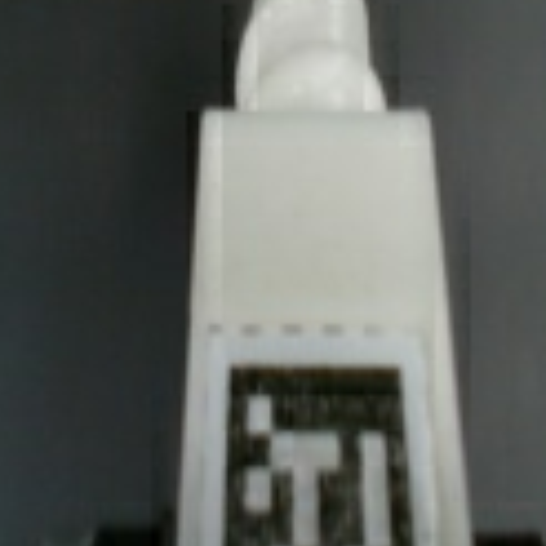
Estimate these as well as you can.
[request] What depth would a depth sensor at the camera report for the point at (162, 477)?
A) 14.7 cm
B) 5.8 cm
C) 9.3 cm
[reply] A
[request] how far away is the point at (59, 188) from the camera in this shot
A) 14.4 cm
B) 23.0 cm
[reply] A
[request] Work out how far the point at (55, 237) is from the camera's viewpoint.
A) 27.8 cm
B) 14.3 cm
C) 104.2 cm
D) 53.8 cm
[reply] B
[request] distance from the point at (122, 308) to the point at (55, 237)?
[reply] 1.6 cm
[request] dist the point at (28, 512) to the point at (162, 477)?
A) 1.2 cm
B) 2.7 cm
[reply] B
[request] How far off is the point at (122, 308) from whoever took this picture?
A) 9.9 cm
B) 14.5 cm
[reply] B
